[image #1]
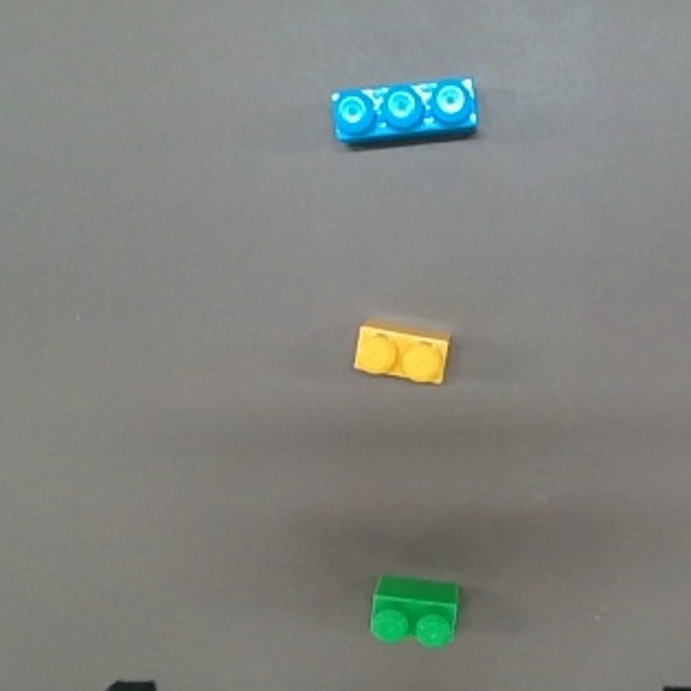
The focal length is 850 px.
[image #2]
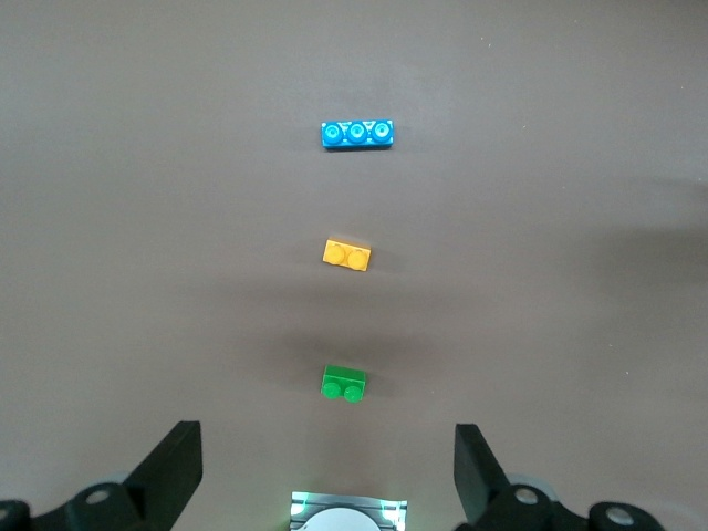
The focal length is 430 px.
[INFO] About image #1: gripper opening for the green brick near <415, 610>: 0.044 m
